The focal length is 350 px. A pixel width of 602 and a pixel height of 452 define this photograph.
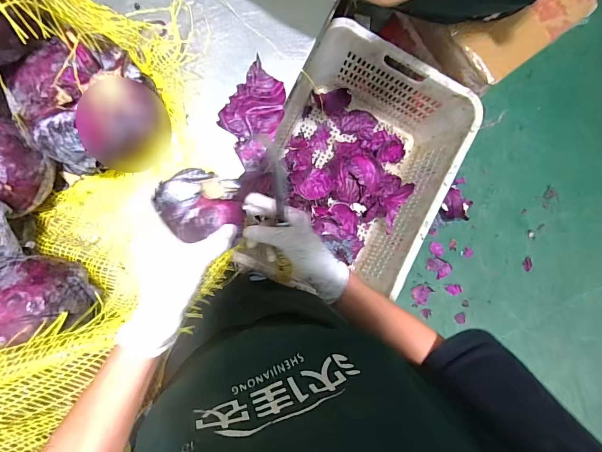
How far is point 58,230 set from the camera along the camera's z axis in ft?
1.641

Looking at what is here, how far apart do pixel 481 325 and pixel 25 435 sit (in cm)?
139.2

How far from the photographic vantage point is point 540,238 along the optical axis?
1317mm

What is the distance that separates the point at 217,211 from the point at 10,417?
295mm

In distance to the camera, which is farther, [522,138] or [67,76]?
[522,138]

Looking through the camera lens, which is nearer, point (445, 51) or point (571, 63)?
point (445, 51)

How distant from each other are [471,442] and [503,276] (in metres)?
1.231

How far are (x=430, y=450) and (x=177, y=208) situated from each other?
310 millimetres

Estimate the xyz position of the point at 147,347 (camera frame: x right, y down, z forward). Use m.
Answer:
(-0.146, 0.116, 0.335)

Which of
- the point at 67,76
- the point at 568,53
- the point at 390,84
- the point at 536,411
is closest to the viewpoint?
the point at 536,411

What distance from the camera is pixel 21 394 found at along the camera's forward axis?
1.193 feet

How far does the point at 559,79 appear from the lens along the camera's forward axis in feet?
4.253

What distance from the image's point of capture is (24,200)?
1.425ft

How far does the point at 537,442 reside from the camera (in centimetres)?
25.0

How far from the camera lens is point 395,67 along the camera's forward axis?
2.643 feet

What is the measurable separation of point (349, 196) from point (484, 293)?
0.733 metres

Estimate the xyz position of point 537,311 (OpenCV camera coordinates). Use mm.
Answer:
(888, 322, 1327)

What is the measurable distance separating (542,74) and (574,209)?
51.7 cm

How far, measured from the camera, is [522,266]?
4.320 ft

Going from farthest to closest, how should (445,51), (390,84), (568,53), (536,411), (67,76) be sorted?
(568,53), (390,84), (445,51), (67,76), (536,411)

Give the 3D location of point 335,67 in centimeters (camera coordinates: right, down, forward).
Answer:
(9.0, -40.9, 90.9)

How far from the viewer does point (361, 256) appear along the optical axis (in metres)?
1.033

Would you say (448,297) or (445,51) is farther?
(448,297)
